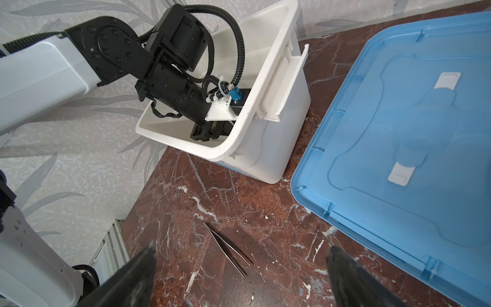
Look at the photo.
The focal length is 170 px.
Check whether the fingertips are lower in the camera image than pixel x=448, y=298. No.
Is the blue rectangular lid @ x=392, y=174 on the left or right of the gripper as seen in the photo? Right.
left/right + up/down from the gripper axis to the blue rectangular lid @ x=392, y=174 8.1 inches right / 1.4 inches down.
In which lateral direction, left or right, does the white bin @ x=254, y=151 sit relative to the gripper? Right.
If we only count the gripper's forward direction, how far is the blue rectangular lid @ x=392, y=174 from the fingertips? About 5.1 inches.
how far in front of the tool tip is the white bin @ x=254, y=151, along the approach About 5.8 inches.
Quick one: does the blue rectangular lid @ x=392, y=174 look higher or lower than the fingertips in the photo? Higher.
